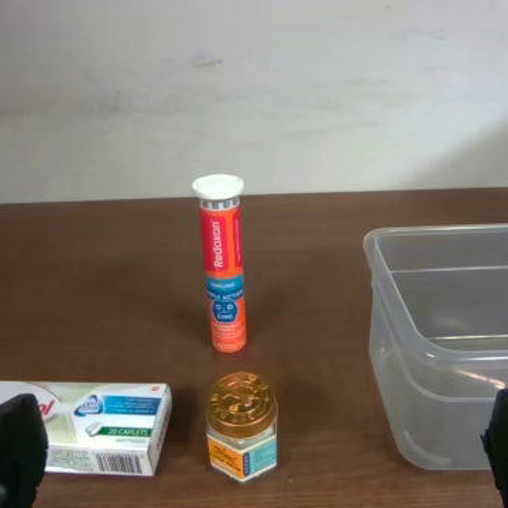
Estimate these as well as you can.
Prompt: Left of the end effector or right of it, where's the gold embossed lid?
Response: left

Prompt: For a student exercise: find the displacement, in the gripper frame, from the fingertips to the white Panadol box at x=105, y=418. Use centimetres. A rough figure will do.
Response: left: 10 cm, then down: 13 cm, then forward: 13 cm

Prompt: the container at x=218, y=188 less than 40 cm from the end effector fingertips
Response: yes

